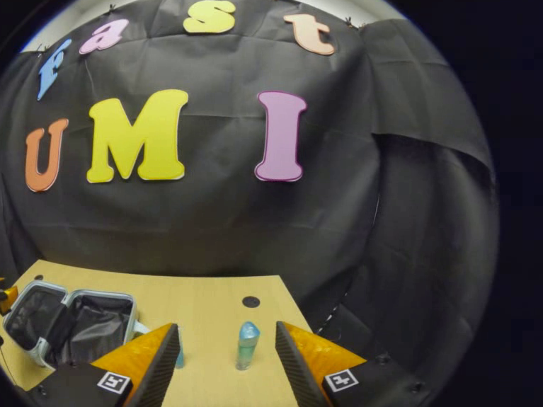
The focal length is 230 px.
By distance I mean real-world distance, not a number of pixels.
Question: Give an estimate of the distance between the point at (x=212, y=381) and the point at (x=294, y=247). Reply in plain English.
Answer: About 0.556 m.

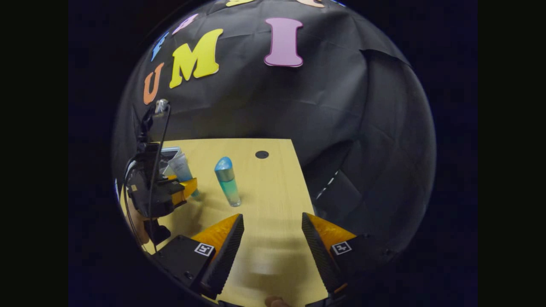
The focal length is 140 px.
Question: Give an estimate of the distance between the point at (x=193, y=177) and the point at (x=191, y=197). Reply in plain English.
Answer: About 0.099 m.

